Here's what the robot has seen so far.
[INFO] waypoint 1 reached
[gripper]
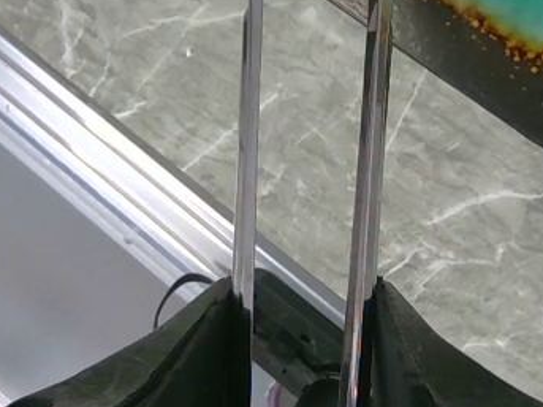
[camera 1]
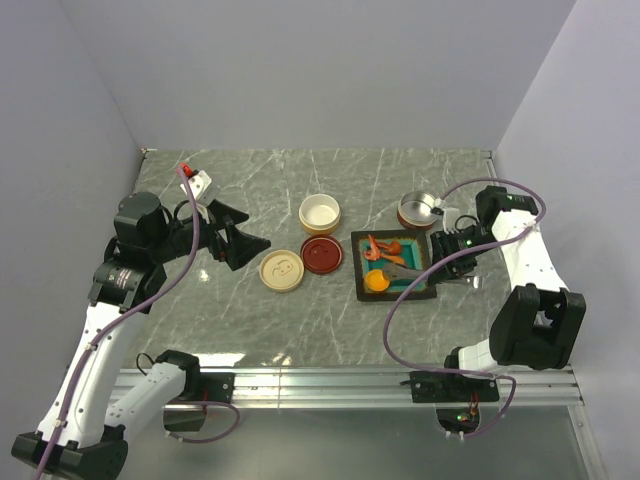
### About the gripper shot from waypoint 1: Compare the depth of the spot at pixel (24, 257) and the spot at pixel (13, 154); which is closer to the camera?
The spot at pixel (13, 154).

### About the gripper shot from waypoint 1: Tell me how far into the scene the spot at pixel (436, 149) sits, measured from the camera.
26.4 centimetres.

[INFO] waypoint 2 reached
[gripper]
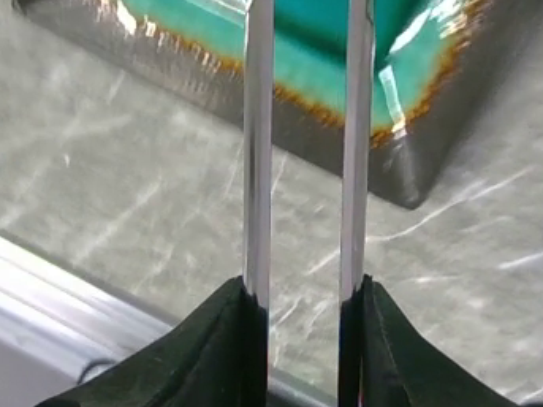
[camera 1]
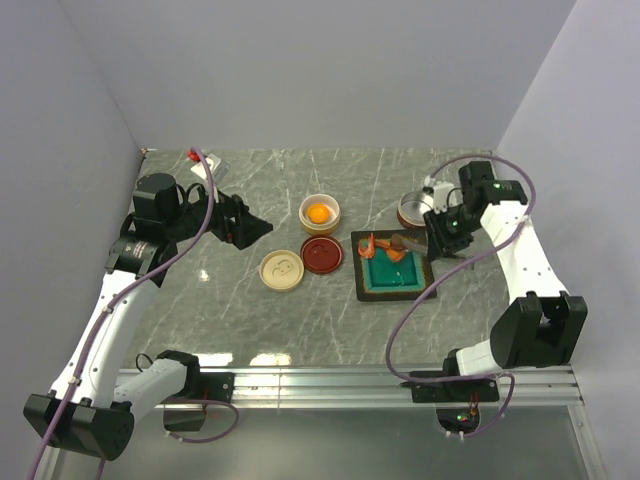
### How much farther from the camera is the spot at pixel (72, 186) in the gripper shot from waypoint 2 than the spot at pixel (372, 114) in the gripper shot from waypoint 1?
20.4 centimetres.

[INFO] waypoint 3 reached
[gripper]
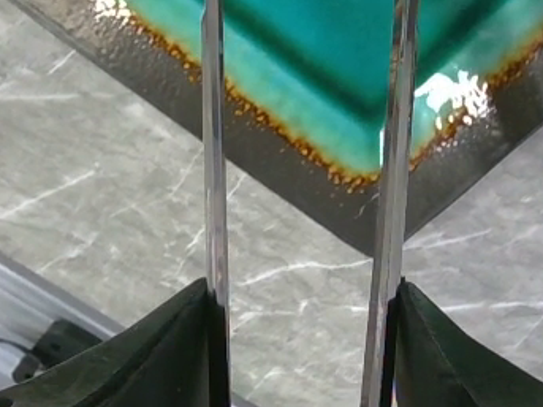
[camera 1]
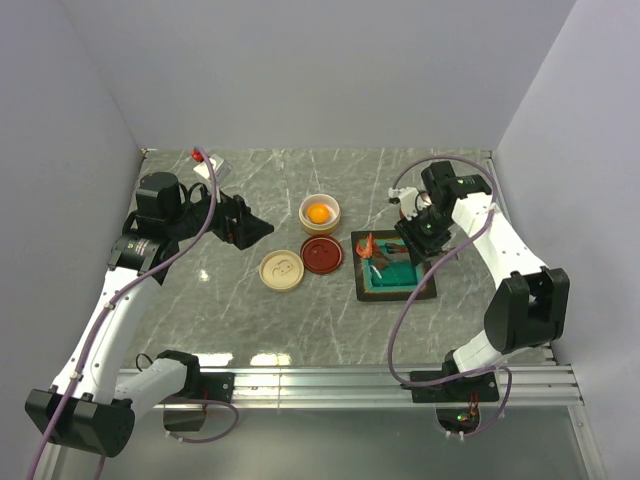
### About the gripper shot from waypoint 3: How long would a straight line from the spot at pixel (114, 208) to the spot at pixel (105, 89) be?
6.5 centimetres.

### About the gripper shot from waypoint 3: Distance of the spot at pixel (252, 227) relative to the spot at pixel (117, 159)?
7.2 centimetres.

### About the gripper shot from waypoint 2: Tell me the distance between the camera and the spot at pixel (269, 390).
39.5 centimetres.

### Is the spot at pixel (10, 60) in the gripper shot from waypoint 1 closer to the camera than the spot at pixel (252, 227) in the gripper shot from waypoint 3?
No.

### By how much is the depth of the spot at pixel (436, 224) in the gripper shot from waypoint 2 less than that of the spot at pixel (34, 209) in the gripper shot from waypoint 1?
18.1 centimetres.

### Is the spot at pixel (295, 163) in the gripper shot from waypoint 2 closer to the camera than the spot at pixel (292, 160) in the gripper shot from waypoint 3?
No.

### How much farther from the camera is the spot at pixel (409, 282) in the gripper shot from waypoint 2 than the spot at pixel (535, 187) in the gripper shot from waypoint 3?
6.0 centimetres.

